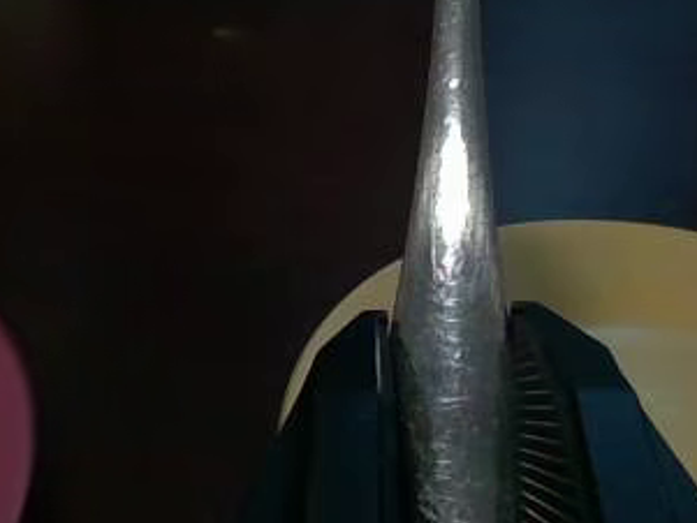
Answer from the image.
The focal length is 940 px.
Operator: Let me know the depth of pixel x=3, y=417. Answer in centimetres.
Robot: 21.8
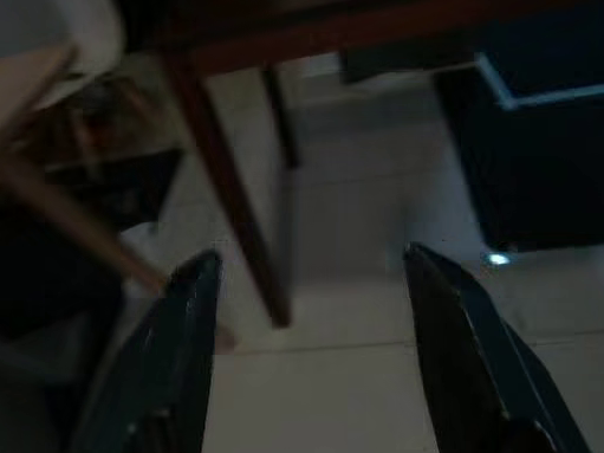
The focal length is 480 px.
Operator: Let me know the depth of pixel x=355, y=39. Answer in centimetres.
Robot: 61.1
